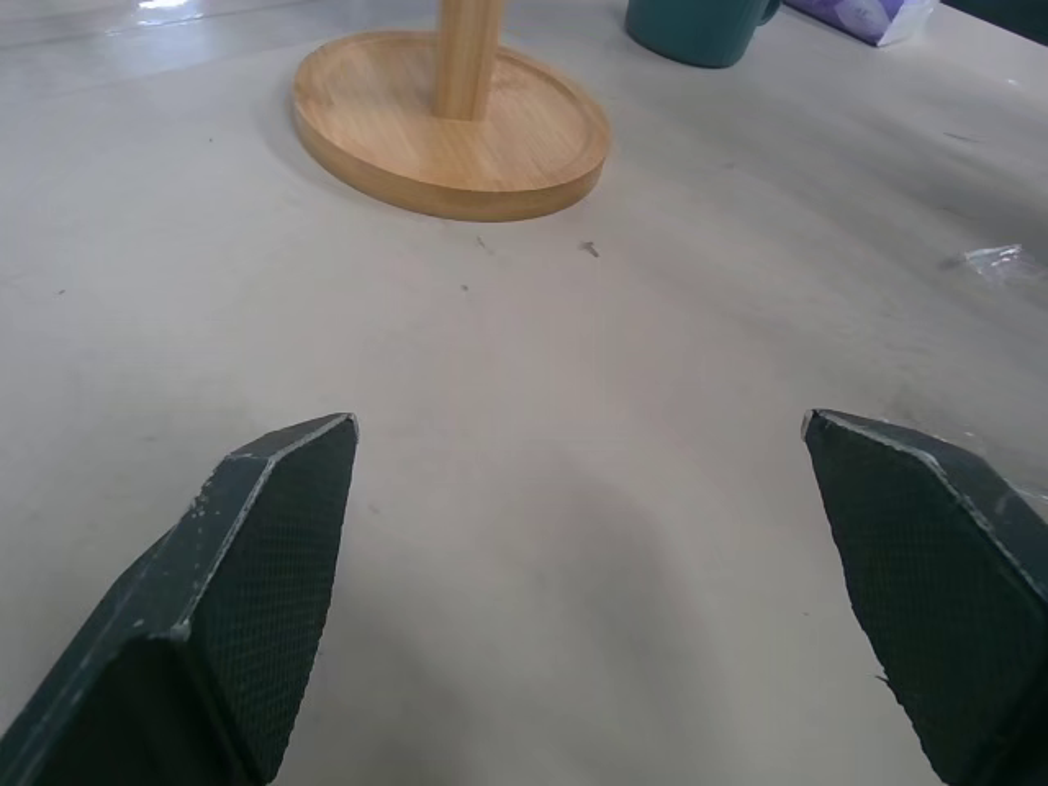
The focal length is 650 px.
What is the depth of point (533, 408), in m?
0.16
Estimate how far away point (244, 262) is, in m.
0.17
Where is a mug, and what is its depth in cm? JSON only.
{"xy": [708, 33], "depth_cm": 32.0}
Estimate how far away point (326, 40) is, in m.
0.27
